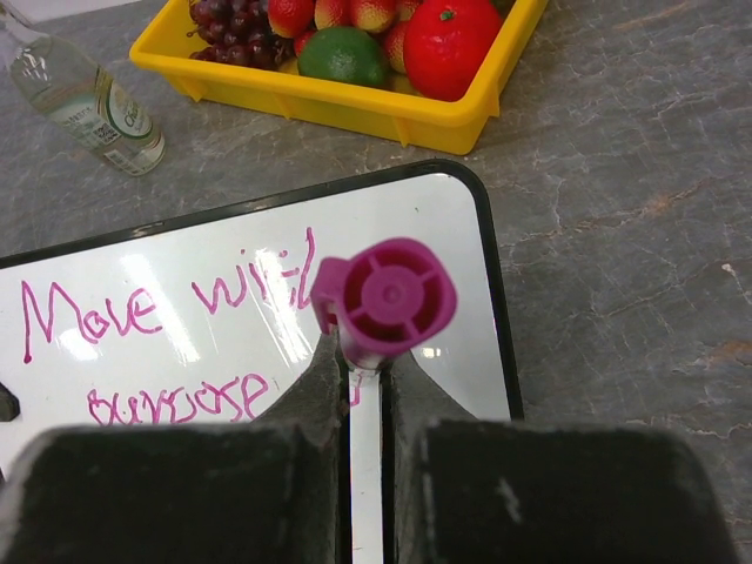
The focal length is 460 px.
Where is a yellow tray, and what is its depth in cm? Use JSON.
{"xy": [401, 116], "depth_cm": 33.3}
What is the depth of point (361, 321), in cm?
6.1
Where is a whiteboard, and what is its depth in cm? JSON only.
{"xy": [179, 322], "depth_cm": 21.9}
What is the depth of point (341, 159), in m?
0.393
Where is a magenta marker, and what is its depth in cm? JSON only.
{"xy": [390, 296], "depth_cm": 6.0}
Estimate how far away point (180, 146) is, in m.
0.467
